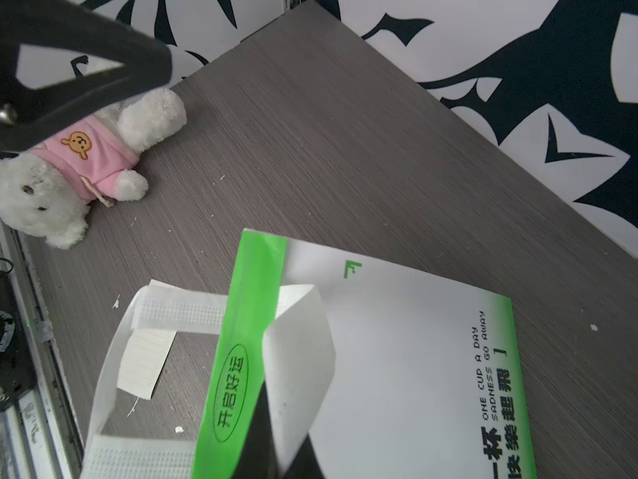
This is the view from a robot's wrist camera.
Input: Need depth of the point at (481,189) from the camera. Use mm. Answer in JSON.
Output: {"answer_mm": 427}
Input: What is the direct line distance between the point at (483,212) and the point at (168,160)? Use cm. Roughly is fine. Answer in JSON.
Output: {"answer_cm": 51}
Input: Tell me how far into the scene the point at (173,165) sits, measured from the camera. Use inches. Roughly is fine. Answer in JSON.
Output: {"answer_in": 18}
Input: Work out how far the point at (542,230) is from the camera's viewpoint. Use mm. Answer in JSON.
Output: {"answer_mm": 404}
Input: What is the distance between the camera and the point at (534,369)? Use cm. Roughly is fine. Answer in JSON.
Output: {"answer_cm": 34}
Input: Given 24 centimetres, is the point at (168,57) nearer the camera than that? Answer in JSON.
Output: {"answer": true}
